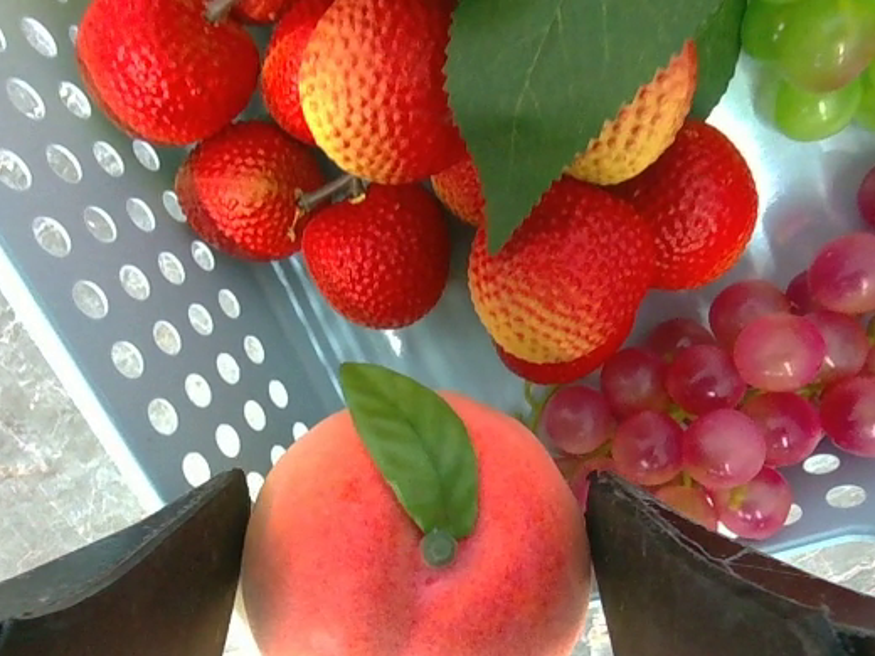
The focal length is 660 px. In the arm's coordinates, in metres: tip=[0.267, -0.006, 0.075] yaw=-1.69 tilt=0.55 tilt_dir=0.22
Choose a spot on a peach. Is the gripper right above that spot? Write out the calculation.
Peach: at (392, 624)
Spot straight below the gripper: (415, 480)
Gap right in the image ≈ 0.005 m, after correcting for the viewing angle (in raw pixels, the point is left of the landing spot)
Gap up in the image ≈ -0.005 m
Image right, in the arm's axes = (cos(yaw), sin(yaw)) = (cos(-1.69), sin(-1.69)) = (-0.119, -0.993)
Image up, in the arm's axes = (-sin(yaw), cos(yaw)) = (0.993, -0.119)
Move = gap right * image right + gap up * image up = 0.005 * (-0.119, -0.993) + (-0.005) * (0.993, -0.119) = (-0.006, -0.004) m
Target = tip + move = (0.267, -0.006) + (-0.006, -0.004) = (0.261, -0.010) m
Distance to move = sqrt((-0.006)^2 + (-0.004)^2) = 0.007 m
Lined up (within 0.02 m)? 0.007 < 0.02, so yes
